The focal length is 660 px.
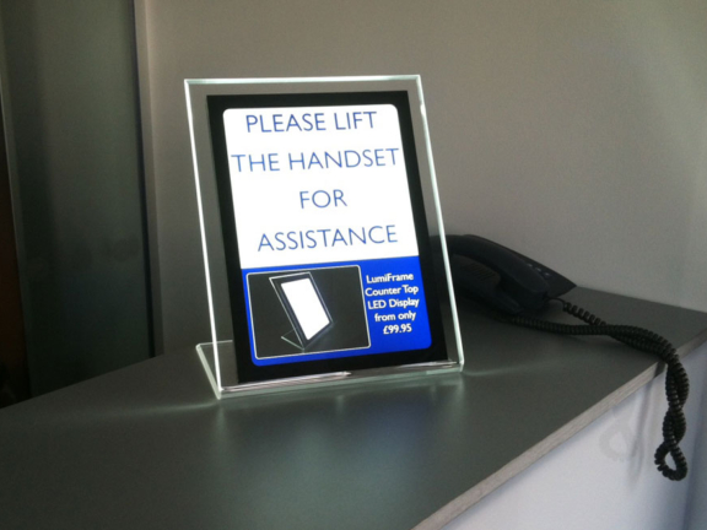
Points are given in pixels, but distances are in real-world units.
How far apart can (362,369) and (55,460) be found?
38 centimetres

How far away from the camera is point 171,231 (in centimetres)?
200

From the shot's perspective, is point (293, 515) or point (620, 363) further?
point (620, 363)

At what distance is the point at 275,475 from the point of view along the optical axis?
64 cm

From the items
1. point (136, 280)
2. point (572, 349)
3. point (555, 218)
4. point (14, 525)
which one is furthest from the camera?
point (136, 280)

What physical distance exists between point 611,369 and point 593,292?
0.36 metres

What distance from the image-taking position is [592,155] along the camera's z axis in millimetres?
1210

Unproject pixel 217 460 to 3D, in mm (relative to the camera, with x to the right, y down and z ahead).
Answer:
(-138, 199, 666)

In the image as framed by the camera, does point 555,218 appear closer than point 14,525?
No

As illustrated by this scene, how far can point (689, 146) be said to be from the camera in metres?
1.11

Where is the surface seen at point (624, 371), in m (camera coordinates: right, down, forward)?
(0.36, 0.14, 0.91)

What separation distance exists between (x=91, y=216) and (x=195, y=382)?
3.90ft

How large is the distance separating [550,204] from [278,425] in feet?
2.49

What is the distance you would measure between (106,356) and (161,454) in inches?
55.8

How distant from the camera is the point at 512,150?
1.30 metres

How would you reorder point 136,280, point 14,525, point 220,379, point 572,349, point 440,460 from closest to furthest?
point 14,525, point 440,460, point 220,379, point 572,349, point 136,280

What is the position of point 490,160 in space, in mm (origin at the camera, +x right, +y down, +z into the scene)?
(271, -209, 1332)

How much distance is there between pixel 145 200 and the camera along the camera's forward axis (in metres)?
2.01

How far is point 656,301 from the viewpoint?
3.91 ft

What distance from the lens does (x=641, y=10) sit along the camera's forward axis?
3.66 ft

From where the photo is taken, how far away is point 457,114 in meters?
1.36

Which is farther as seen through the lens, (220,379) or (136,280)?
(136,280)

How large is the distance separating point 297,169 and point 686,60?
674 millimetres
